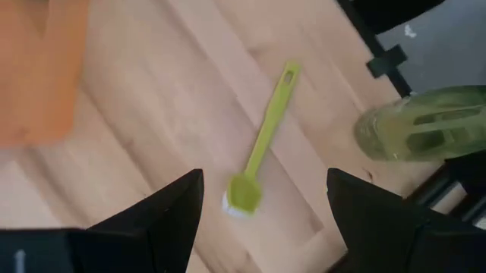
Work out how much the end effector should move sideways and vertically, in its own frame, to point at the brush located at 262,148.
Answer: The gripper should go 1.0 cm to the right and 5.5 cm down.
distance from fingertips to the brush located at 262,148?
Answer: About 18.3 cm straight-line.
